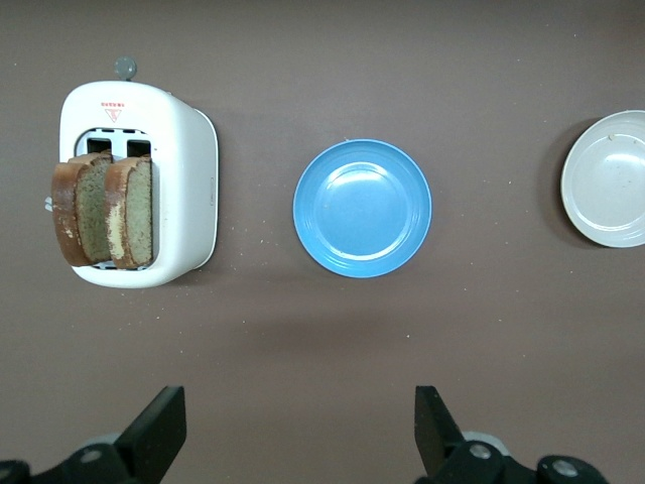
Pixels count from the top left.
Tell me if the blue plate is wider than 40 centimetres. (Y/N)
N
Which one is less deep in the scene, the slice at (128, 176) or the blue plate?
The slice
